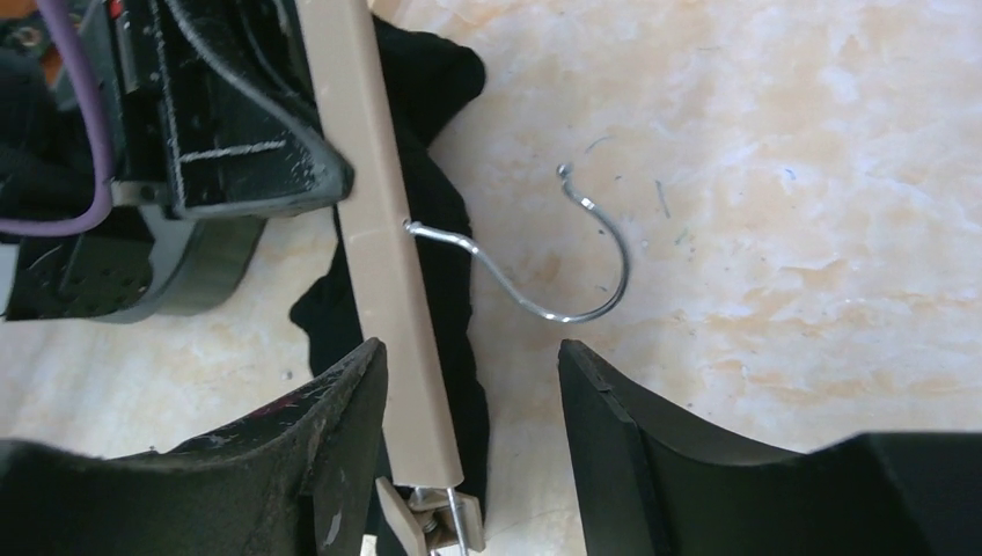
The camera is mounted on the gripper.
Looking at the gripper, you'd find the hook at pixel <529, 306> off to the right in this shot.
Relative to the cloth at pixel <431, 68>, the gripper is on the right.
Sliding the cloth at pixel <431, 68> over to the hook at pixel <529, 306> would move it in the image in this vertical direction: down.
